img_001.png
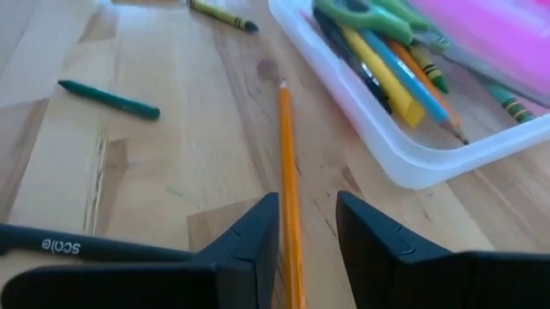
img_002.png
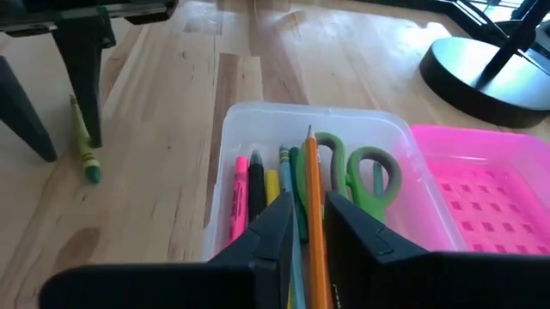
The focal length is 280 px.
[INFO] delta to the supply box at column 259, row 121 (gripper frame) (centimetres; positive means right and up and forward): [-2.7, 0.6, 11.0]
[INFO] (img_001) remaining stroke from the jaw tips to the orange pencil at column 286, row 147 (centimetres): 5.3
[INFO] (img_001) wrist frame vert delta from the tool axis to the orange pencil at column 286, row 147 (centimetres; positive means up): 0.5
